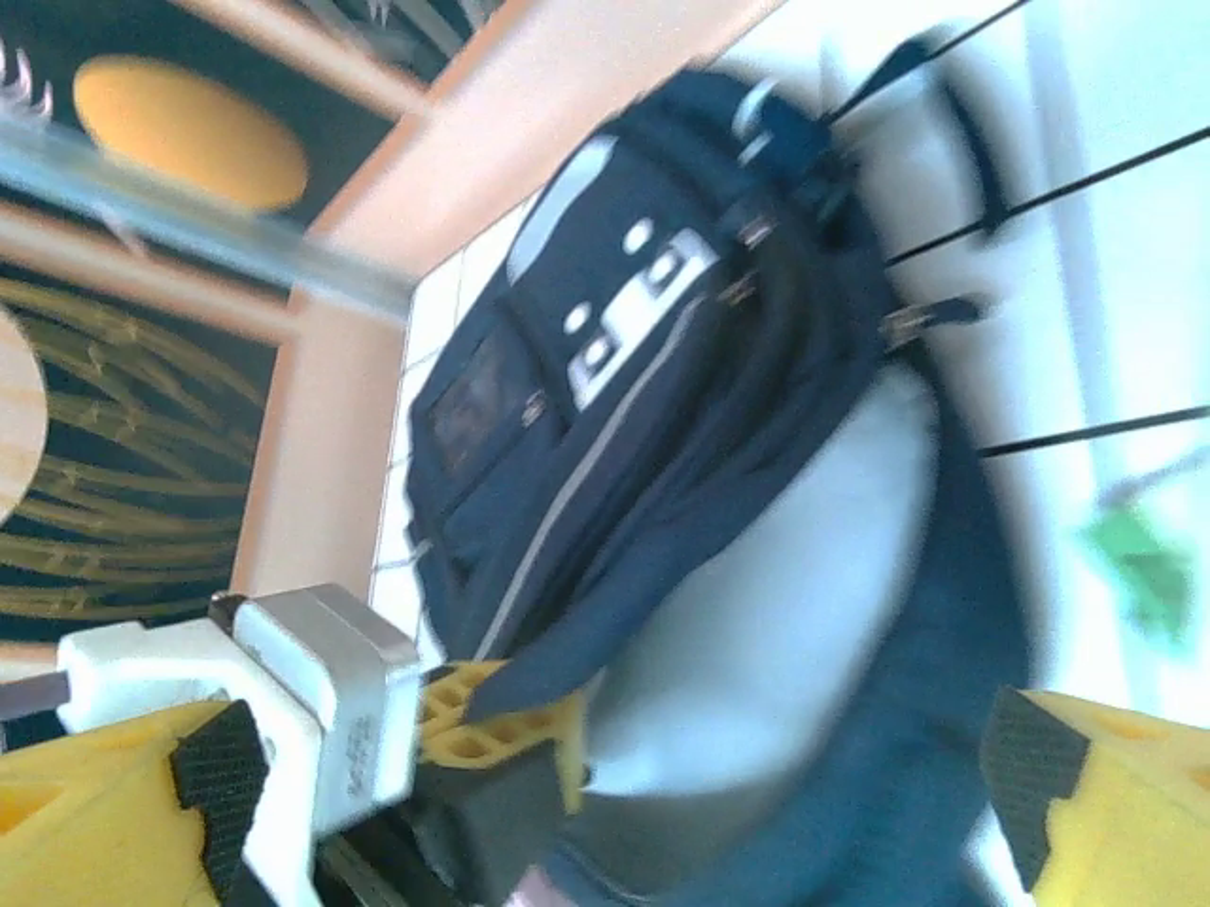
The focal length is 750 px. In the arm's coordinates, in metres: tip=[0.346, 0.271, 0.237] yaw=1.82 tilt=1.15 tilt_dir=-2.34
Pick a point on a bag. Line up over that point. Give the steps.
Bag: at (687, 320)
Spot straight below the gripper: (1184, 767)
Error right in the picture ≈ -0.135 m
Error up in the picture ≈ 0.211 m
Picture right, in the arm's axes = (cos(yaw), sin(yaw)) = (cos(1.82), sin(1.82)) = (-0.247, 0.969)
Picture up, in the arm's axes = (-sin(yaw), cos(yaw)) = (-0.969, -0.247)
Move = error right × picture right + error up × picture up = -0.135 × (-0.247, 0.969) + 0.211 × (-0.969, -0.247) = (-0.171, -0.183) m
Target = tip + move = (0.346, 0.271) + (-0.171, -0.183) = (0.175, 0.088) m
Distance to move = √((-0.171)² + (-0.183)²) = 0.250 m
Lined up to begin with (within 0.02 m)? 0.250 ≥ 0.02, so no
